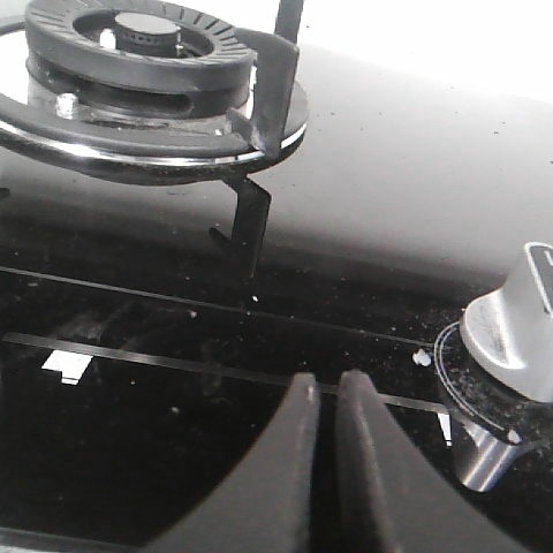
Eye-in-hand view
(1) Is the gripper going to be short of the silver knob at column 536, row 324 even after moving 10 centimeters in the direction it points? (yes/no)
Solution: no
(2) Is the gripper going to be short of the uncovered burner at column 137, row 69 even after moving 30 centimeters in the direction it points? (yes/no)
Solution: no
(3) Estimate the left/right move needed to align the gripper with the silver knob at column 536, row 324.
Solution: right by 2.4 inches
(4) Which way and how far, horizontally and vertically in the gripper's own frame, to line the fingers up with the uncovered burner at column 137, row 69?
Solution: left by 3.4 inches, then up by 2.3 inches
